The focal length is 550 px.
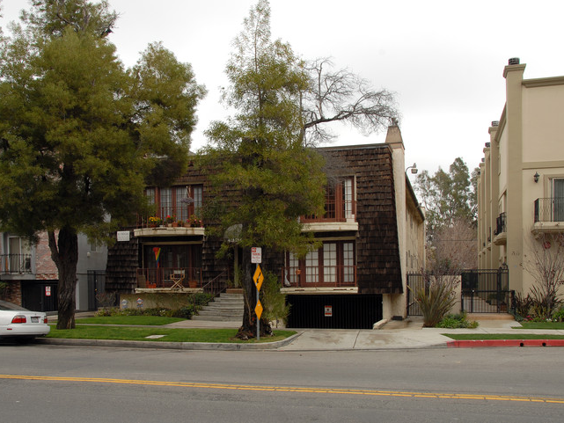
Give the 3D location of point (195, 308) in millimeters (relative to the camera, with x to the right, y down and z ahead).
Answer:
(-3451, 3873, 21982)

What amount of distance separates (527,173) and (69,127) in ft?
55.1

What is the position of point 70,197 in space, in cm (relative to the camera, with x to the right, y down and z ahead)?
(-619, -41, 1610)

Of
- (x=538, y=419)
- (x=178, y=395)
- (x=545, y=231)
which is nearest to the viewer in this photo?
(x=538, y=419)

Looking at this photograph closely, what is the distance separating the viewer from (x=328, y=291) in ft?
68.4

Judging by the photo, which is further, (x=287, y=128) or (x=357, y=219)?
(x=357, y=219)

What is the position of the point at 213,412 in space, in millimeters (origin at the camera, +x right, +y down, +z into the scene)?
(-926, 2719, 7413)

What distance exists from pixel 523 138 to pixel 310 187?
1154 centimetres

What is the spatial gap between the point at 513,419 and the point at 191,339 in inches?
397

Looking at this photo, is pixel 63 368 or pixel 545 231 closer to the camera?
pixel 63 368

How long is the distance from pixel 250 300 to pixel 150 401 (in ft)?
24.3

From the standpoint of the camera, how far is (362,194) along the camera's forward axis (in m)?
21.1

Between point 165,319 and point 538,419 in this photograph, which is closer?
point 538,419

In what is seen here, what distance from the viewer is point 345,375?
10.0 meters

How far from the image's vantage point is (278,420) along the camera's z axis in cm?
696

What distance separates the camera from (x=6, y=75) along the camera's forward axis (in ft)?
52.1

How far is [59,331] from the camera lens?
54.9ft

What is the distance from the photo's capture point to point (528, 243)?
2134cm

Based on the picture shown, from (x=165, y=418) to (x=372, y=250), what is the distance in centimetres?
1459

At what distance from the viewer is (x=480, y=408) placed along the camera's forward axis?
7412 millimetres

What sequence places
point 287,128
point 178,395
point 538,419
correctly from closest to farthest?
point 538,419 → point 178,395 → point 287,128

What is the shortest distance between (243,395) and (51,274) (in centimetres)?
2270

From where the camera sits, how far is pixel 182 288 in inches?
912
